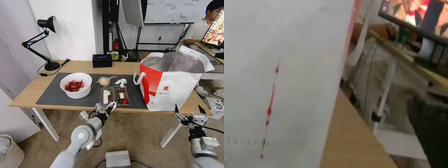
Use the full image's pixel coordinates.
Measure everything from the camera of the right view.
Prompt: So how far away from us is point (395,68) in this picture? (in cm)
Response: 144.6 centimetres

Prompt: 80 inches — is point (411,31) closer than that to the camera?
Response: Yes

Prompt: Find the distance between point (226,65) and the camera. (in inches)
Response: 6.6 inches

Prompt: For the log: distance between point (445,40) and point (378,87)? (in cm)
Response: 52.3 centimetres

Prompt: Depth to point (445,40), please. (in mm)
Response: 1277 millimetres

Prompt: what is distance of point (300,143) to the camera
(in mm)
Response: 207 millimetres

